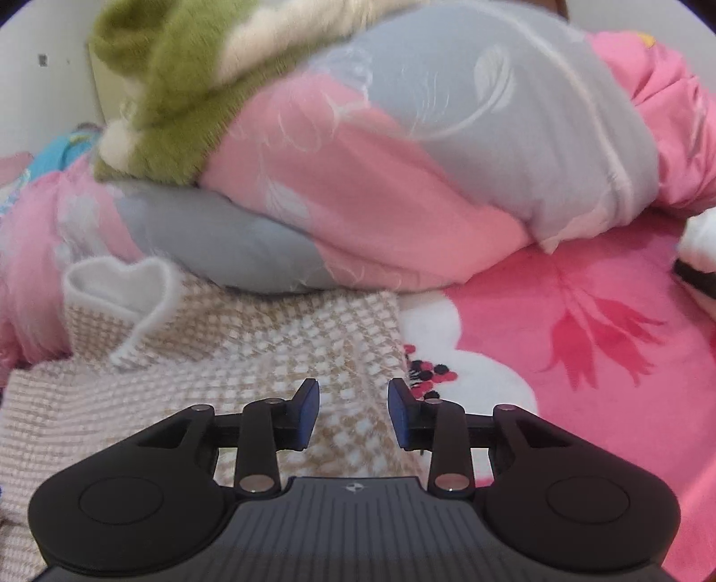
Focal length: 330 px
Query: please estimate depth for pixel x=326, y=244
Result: Approx. 253mm
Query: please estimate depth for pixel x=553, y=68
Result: Approx. 183mm
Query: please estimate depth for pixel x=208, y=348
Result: Approx. 274mm
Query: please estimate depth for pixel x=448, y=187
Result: Approx. 232mm
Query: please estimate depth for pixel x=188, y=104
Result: Approx. 192mm
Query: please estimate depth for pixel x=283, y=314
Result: Approx. 284mm
